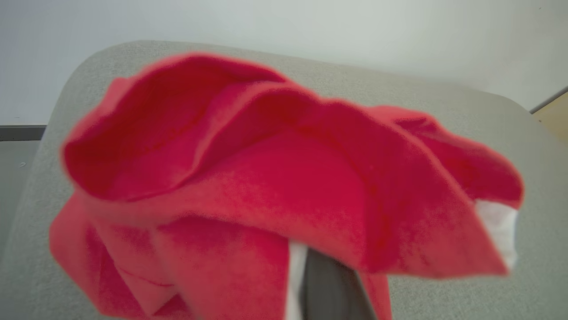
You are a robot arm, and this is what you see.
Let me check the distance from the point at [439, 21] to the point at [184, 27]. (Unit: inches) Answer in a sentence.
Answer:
Going straight from the point at [439, 21] to the point at [184, 27] covers 17.8 inches.
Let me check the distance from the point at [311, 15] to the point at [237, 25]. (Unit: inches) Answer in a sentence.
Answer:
Going straight from the point at [311, 15] to the point at [237, 25] covers 4.7 inches.
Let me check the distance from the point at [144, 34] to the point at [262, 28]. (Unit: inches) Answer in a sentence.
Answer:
Going straight from the point at [144, 34] to the point at [262, 28] covers 7.3 inches.
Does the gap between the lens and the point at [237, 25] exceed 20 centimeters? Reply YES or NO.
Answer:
YES
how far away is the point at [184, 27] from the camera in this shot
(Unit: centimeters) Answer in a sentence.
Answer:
The z-distance from the camera to the point at [184, 27] is 33.1 centimeters.
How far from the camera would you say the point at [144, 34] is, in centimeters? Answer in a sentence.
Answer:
Along the camera's viewing axis, the point at [144, 34] is 33.0 centimeters out.
